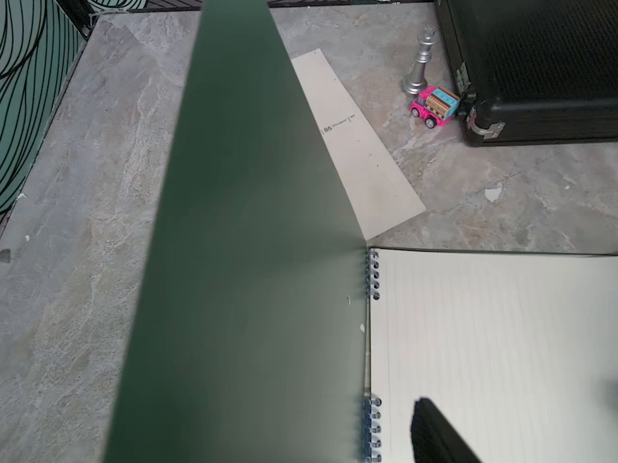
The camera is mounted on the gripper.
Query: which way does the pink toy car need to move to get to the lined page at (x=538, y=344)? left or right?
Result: Right.
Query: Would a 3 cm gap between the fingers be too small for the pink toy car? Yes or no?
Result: Yes.
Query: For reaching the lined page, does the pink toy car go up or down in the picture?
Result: Down.
